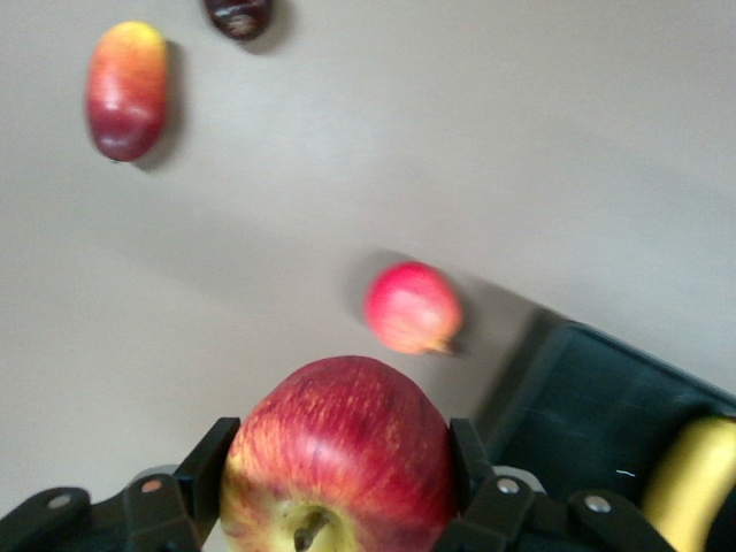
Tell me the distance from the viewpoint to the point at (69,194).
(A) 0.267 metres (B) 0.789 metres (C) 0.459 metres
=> (C) 0.459 metres
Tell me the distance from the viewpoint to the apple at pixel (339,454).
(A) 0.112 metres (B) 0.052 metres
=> (A) 0.112 metres
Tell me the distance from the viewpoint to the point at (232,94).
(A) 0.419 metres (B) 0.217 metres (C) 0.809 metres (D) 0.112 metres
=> (A) 0.419 metres
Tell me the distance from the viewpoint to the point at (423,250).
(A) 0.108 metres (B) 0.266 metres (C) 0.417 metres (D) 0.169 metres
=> (C) 0.417 metres
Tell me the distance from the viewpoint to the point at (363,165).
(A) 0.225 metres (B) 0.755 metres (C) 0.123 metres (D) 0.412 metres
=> (D) 0.412 metres
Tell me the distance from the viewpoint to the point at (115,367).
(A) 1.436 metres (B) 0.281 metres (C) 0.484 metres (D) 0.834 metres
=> (C) 0.484 metres
